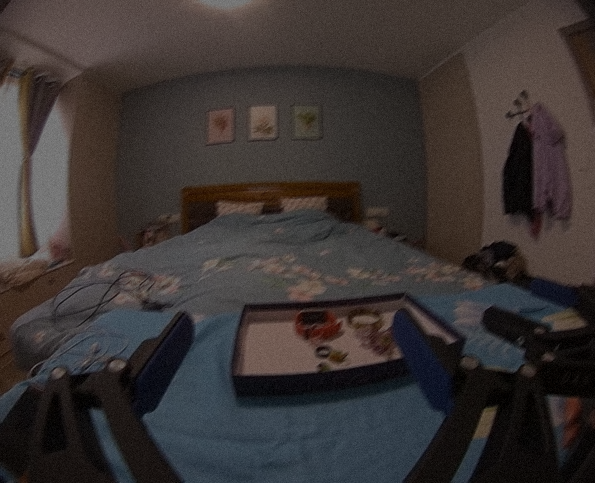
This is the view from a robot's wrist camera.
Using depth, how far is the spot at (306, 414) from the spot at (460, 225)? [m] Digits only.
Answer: 2.38
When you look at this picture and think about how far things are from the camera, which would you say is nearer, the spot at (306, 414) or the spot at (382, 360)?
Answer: spot at (306, 414)
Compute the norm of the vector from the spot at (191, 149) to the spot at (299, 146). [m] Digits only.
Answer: 1.15
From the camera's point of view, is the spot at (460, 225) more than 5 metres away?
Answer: No
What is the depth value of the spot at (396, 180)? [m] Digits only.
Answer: 2.50
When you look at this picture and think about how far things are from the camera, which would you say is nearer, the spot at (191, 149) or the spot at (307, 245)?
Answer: spot at (307, 245)
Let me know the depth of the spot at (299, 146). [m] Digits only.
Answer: 2.38
